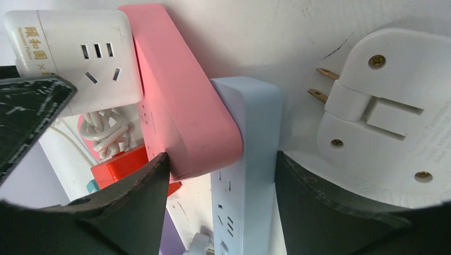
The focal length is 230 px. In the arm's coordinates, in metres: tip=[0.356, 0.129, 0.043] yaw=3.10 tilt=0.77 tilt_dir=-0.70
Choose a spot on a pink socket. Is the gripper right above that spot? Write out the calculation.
Pink socket: at (181, 95)
Spot straight below the gripper: (223, 156)
Offset right in the image ≈ -0.013 m
Offset up in the image ≈ 0.044 m
Image right, in the arm's axes = (cos(yaw), sin(yaw)) = (cos(3.10), sin(3.10)) = (-0.999, 0.042)
Image up, in the arm's axes = (-sin(yaw), cos(yaw)) = (-0.042, -0.999)
Move = offset right * image right + offset up * image up = -0.013 * (-0.999, 0.042) + 0.044 * (-0.042, -0.999) = (0.011, -0.045) m
Target = tip + move = (0.356, 0.129) + (0.011, -0.045) = (0.367, 0.084) m
Distance to move = sqrt(0.011^2 + (-0.045)^2) = 0.046 m
Lined up (within 0.02 m)? 0.046 >= 0.02, so no
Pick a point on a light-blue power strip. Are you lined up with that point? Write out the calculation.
Light-blue power strip: at (247, 160)
Spot straight below the gripper: (223, 156)
Offset right in the image ≈ 0.024 m
Offset up in the image ≈ 0.012 m
Image right, in the arm's axes = (cos(yaw), sin(yaw)) = (cos(3.10), sin(3.10)) = (-0.999, 0.042)
Image up, in the arm's axes = (-sin(yaw), cos(yaw)) = (-0.042, -0.999)
Move = offset right * image right + offset up * image up = 0.024 * (-0.999, 0.042) + 0.012 * (-0.042, -0.999) = (-0.024, -0.011) m
Target = tip + move = (0.356, 0.129) + (-0.024, -0.011) = (0.332, 0.118) m
Distance to move = sqrt((-0.024)^2 + (-0.011)^2) = 0.026 m
Lined up (within 0.02 m)? 0.026 >= 0.02, so no
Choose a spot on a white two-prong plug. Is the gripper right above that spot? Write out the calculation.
White two-prong plug: at (383, 106)
Spot straight below the gripper: (223, 156)
Offset right in the image ≈ 0.076 m
Offset up in the image ≈ 0.048 m
Image right, in the arm's axes = (cos(yaw), sin(yaw)) = (cos(3.10), sin(3.10)) = (-0.999, 0.042)
Image up, in the arm's axes = (-sin(yaw), cos(yaw)) = (-0.042, -0.999)
Move = offset right * image right + offset up * image up = 0.076 * (-0.999, 0.042) + 0.048 * (-0.042, -0.999) = (-0.078, -0.045) m
Target = tip + move = (0.356, 0.129) + (-0.078, -0.045) = (0.278, 0.084) m
Distance to move = sqrt((-0.078)^2 + (-0.045)^2) = 0.090 m
Lined up (within 0.02 m)? 0.090 >= 0.02, so no
